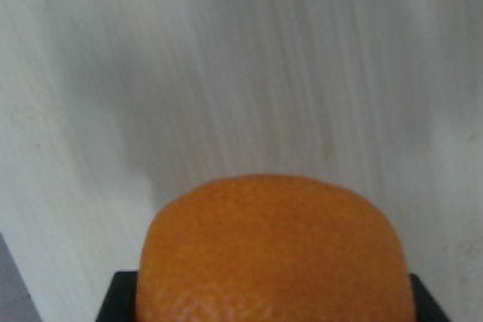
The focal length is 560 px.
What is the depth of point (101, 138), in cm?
18.0
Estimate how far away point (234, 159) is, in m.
0.18
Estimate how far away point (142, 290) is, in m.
0.13
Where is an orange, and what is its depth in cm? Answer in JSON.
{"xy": [274, 288], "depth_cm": 11.4}
